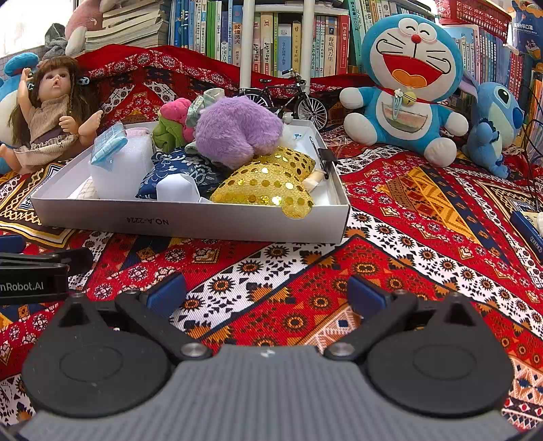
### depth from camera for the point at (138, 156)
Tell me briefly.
It's roughly 21 cm from the lens.

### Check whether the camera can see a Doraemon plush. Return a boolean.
True

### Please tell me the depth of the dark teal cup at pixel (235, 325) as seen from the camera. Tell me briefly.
I don't see any dark teal cup in this image.

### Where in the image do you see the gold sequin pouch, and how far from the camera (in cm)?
(267, 183), 18 cm

